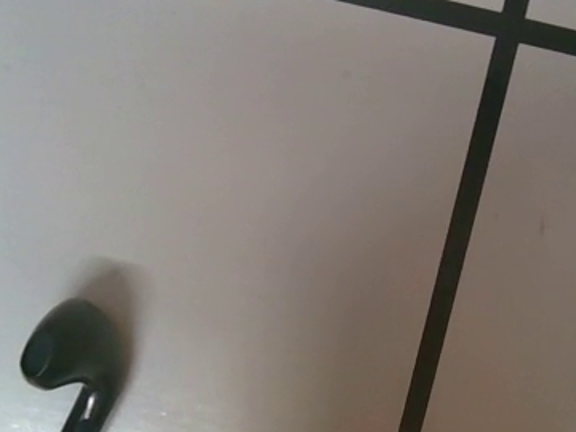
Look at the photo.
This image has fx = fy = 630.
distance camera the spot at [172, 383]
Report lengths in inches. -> 4.4 in
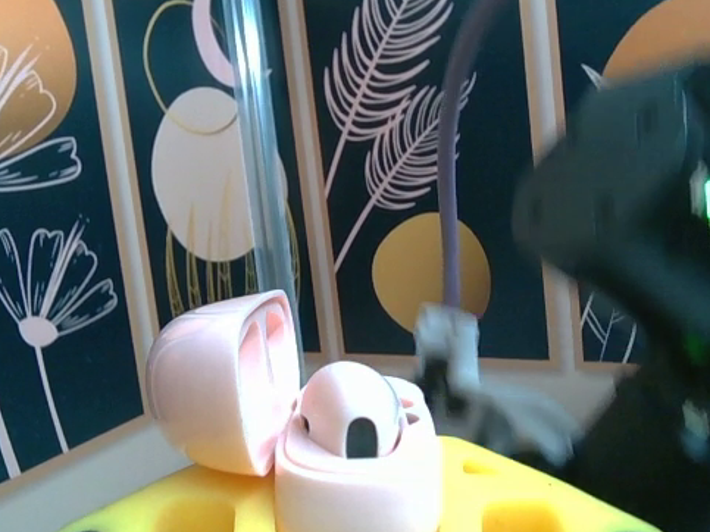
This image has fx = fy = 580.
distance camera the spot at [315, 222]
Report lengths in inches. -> 35.3 in
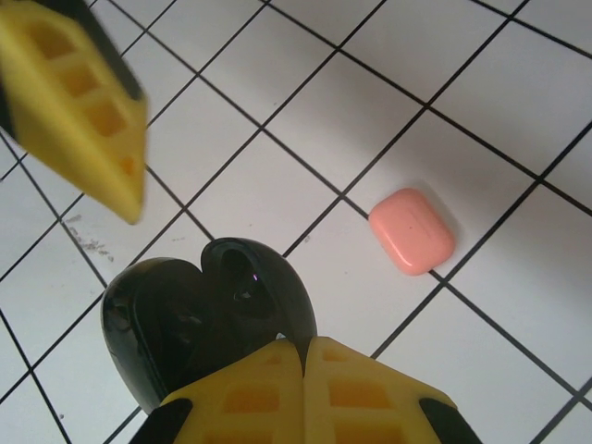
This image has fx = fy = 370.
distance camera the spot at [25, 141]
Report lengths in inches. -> 4.1 in
